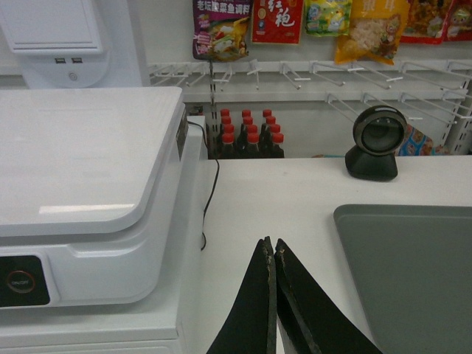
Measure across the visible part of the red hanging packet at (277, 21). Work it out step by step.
Physical size ≈ 14.3 cm
Edge pixels: (252, 20), (301, 22)
Apparent size = √((301 − 252)² + (22 − 20)²) = 49 px
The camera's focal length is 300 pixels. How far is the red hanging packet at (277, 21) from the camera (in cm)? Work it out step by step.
Distance = focal length × physical size ÷ apparent size = 300 × 14.3 ÷ 49 = 87.6 cm
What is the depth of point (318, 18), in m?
0.866
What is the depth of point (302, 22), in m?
0.874
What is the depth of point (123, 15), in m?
0.438
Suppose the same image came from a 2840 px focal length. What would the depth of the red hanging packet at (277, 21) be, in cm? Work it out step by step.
Distance = focal length × physical size ÷ apparent size = 2840 × 14.3 ÷ 49 = 828.8 cm
